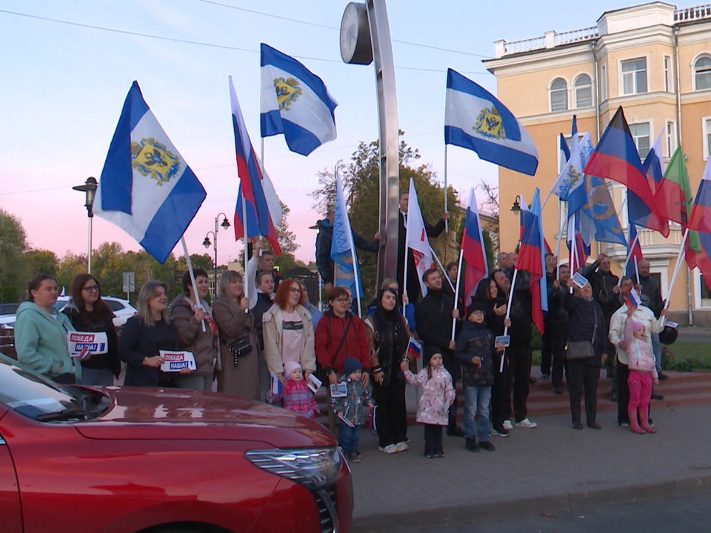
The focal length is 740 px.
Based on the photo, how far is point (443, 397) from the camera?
7.50m

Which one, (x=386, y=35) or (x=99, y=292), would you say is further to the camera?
(x=386, y=35)

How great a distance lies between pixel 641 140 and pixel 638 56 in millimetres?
4024

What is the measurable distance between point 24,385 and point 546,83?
38.2 meters

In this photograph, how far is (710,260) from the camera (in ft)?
34.4

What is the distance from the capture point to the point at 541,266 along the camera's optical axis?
884 centimetres

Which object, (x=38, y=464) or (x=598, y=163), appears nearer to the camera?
(x=38, y=464)

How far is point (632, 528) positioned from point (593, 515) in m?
0.42

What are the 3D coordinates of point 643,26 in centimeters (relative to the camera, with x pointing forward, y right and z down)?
(3513, 1384, -1153)

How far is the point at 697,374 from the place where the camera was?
1199cm

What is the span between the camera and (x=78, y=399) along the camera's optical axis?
3857 mm

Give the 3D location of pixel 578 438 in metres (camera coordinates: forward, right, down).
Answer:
(8.51, 2.58, 2.00)

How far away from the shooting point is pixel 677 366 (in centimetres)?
1290

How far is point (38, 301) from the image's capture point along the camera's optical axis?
6.14 metres

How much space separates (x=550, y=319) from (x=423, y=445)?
320 cm

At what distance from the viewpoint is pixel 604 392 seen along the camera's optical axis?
10.9 m

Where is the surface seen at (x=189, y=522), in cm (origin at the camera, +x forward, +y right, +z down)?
(306, -69, 106)

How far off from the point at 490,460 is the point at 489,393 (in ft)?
2.32

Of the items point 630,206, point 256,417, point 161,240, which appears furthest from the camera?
point 630,206

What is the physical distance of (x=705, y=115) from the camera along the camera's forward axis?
115 feet

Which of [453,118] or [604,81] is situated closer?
[453,118]

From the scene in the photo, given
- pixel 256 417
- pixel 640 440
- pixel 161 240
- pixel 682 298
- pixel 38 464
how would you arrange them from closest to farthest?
pixel 38 464
pixel 256 417
pixel 161 240
pixel 640 440
pixel 682 298

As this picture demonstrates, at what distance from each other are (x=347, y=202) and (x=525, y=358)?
21.7m
